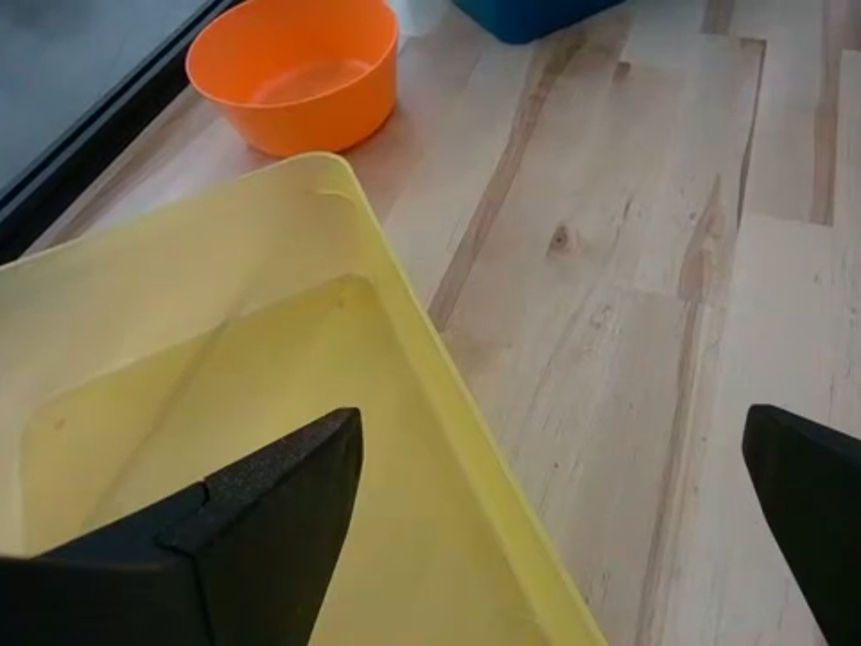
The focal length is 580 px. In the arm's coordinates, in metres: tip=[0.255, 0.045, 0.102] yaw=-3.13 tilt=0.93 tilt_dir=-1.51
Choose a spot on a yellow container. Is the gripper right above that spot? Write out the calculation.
Yellow container: pixel (144, 350)
Going straight down, the gripper lands at: (554, 563)
Offset right in the image ≈ -0.184 m
Offset up in the image ≈ 0.094 m
Image right, in the arm's axes = (cos(yaw), sin(yaw)) = (cos(-3.13), sin(-3.13)) = (-1.000, -0.012)
Image up, in the arm's axes = (-sin(yaw), cos(yaw)) = (0.012, -1.000)
Move = offset right × image right + offset up × image up = -0.184 × (-1.000, -0.012) + 0.094 × (0.012, -1.000) = (0.185, -0.092) m
Goal = tip + move = (0.255, 0.045) + (0.185, -0.092) = (0.440, -0.047) m
Distance to move = √(0.185² + (-0.092)²) = 0.207 m
Lined up (within 0.02 m)? 0.207 ≥ 0.02, so no
